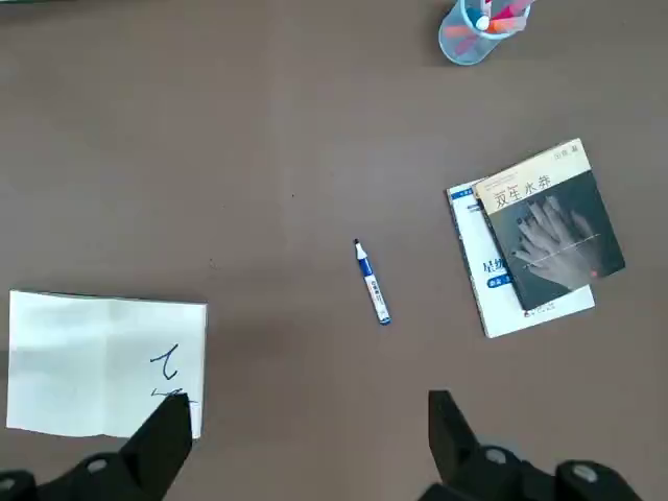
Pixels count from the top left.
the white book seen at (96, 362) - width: 11.3 inches
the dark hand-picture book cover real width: 6.4 inches
